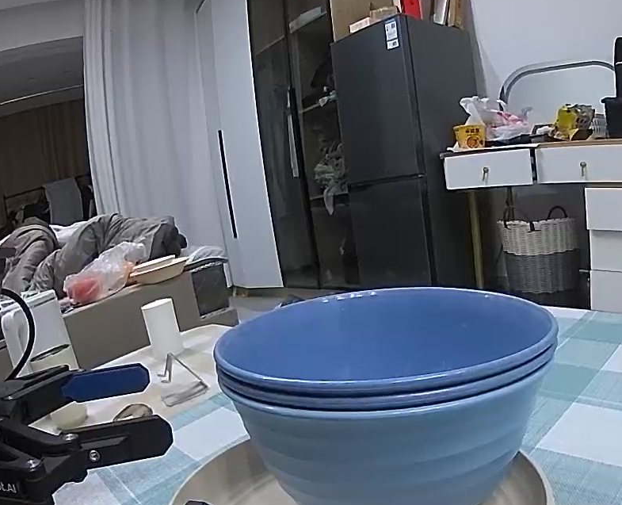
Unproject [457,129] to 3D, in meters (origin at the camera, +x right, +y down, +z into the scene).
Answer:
(0.650, -0.597, 2.169)

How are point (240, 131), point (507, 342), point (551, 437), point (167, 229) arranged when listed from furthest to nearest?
point (240, 131)
point (167, 229)
point (551, 437)
point (507, 342)

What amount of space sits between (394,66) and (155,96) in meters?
2.350

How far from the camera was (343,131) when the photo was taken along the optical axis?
9.049ft

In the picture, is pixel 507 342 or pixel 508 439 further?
pixel 507 342

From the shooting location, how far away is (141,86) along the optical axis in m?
3.799

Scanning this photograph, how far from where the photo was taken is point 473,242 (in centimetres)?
240.8

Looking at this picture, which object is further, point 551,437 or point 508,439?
point 551,437

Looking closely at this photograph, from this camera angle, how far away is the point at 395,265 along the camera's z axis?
8.548 feet

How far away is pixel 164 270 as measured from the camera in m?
1.538

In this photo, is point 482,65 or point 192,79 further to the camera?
point 192,79

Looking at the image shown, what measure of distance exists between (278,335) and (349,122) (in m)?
2.528

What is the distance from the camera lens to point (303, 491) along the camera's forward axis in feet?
0.693

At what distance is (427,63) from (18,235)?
2.192 meters

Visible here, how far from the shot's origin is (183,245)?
2448 millimetres

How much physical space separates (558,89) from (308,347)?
2378 mm

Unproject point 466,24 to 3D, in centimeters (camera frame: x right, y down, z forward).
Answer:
(80.0, -137.5, 253.3)

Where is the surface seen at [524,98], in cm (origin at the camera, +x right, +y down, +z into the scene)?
(106.0, -86.6, 231.7)

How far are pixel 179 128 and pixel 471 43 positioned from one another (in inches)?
98.16

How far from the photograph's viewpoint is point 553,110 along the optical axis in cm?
219.3

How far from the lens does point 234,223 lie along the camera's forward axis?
4.024 meters

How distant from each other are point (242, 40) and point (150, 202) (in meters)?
1.468

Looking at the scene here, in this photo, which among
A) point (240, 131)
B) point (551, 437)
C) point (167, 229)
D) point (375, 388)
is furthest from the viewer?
point (240, 131)
